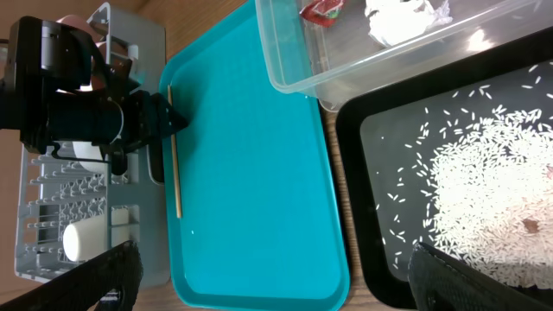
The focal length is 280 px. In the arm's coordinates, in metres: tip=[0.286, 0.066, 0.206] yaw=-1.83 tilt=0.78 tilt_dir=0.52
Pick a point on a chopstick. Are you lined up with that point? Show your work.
Chopstick: pixel (179, 207)
Going straight down, the gripper lands at: (400, 210)
Gap right in the image ≈ -0.344 m
Gap up in the image ≈ -0.019 m
Image right, in the arm's axes = (cos(yaw), sin(yaw)) = (cos(-1.83), sin(-1.83)) = (-0.256, -0.967)
Image up, in the arm's axes = (-sin(yaw), cos(yaw)) = (0.967, -0.256)
Move = gap right × image right + gap up × image up = -0.344 × (-0.256, -0.967) + (-0.019) × (0.967, -0.256) = (0.070, 0.338) m
Target = tip + move = (0.286, 0.066) + (0.070, 0.338) = (0.356, 0.404) m
Length of the move = √(0.070² + 0.338²) = 0.345 m
Lined up (within 0.02 m)? 0.345 ≥ 0.02, so no
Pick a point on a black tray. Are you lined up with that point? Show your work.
Black tray: pixel (529, 51)
Going straight down, the gripper lands at: (400, 210)
Gap right in the image ≈ 0.096 m
Gap up in the image ≈ 0.123 m
Image right, in the arm's axes = (cos(yaw), sin(yaw)) = (cos(-1.83), sin(-1.83)) = (-0.256, -0.967)
Image up, in the arm's axes = (-sin(yaw), cos(yaw)) = (0.967, -0.256)
Move = gap right × image right + gap up × image up = 0.096 × (-0.256, -0.967) + 0.123 × (0.967, -0.256) = (0.094, -0.124) m
Target = tip + move = (0.286, 0.066) + (0.094, -0.124) = (0.380, -0.058) m
Length of the move = √(0.094² + (-0.124)²) = 0.156 m
Lined up (within 0.02 m)? 0.156 ≥ 0.02, so no
